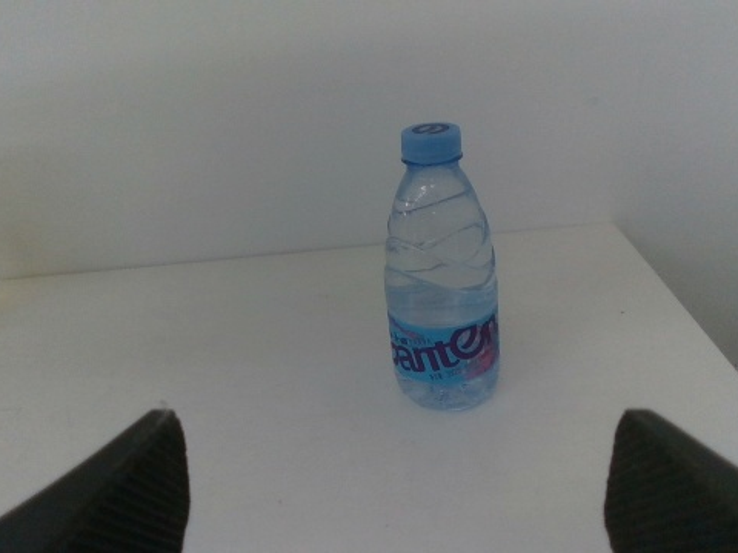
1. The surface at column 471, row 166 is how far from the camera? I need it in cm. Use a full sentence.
Measured from the camera, the surface at column 471, row 166 is 61.6 centimetres away.
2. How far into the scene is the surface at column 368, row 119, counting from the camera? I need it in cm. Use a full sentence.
The depth of the surface at column 368, row 119 is 59.6 centimetres.
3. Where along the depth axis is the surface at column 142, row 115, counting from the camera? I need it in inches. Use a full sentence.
The surface at column 142, row 115 appears at a camera distance of 23.6 inches.
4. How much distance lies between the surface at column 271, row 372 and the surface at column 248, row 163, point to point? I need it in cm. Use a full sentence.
Between the surface at column 271, row 372 and the surface at column 248, row 163, the distance is 22.6 centimetres.
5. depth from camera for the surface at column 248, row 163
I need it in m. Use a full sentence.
The surface at column 248, row 163 is at a depth of 0.618 metres.
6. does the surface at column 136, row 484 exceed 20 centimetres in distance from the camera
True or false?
false
